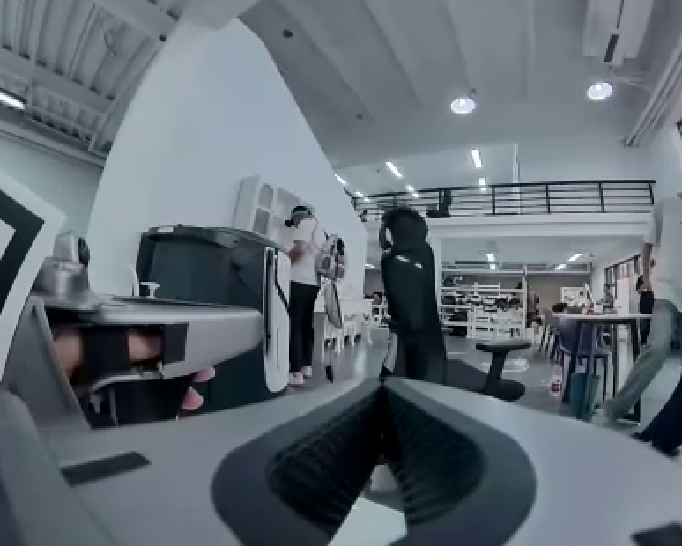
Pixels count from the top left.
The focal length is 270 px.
the point at (471, 256) z distance from camera (meters)	6.11
the point at (157, 143) camera range (meters)	1.18
3D distance between the point at (157, 242) and the point at (303, 166) (meters)	2.43
camera-nearest of the point at (568, 78) and the point at (444, 85)	point at (568, 78)
